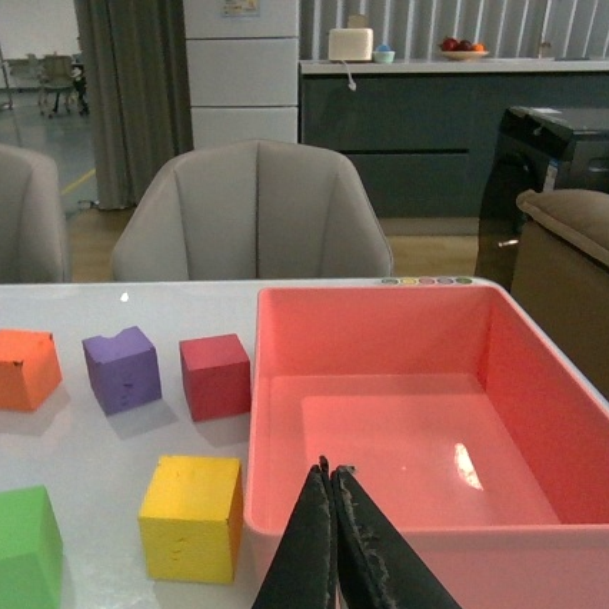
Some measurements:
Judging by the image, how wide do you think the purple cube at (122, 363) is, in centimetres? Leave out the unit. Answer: 6.6
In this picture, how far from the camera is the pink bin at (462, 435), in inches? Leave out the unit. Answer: 20.7
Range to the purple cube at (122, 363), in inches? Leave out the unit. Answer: 21.7
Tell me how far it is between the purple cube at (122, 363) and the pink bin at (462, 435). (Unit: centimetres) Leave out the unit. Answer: 32.8
